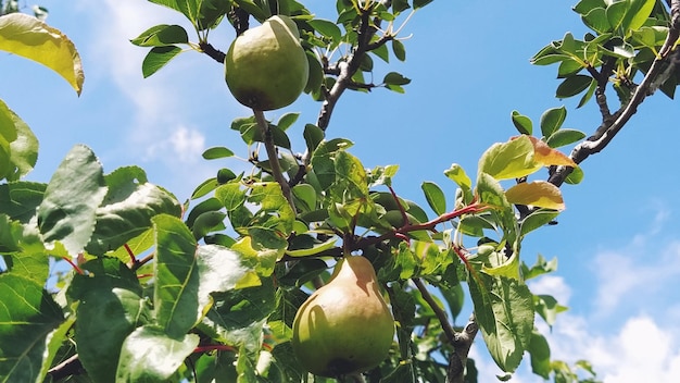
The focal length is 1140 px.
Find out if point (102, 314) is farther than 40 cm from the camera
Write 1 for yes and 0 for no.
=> 1
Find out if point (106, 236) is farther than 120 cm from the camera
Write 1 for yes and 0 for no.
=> 0
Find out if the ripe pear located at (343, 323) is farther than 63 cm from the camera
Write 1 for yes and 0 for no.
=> 1
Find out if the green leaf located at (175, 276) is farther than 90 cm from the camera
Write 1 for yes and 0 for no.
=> 0
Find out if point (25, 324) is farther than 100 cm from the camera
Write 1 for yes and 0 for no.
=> 0
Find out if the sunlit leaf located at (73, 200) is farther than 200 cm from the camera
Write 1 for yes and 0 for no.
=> 0
